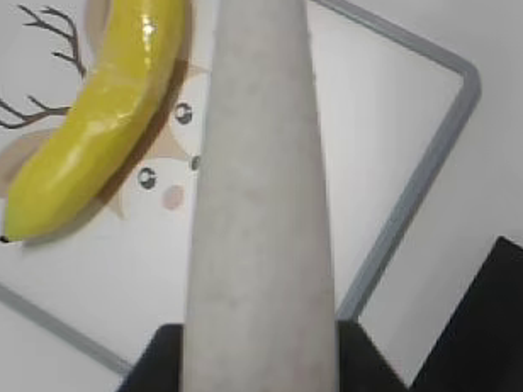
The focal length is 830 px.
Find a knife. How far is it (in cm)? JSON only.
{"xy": [258, 95], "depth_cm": 11.7}
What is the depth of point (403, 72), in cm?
40.7
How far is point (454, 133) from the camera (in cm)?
40.1
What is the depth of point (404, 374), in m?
0.402
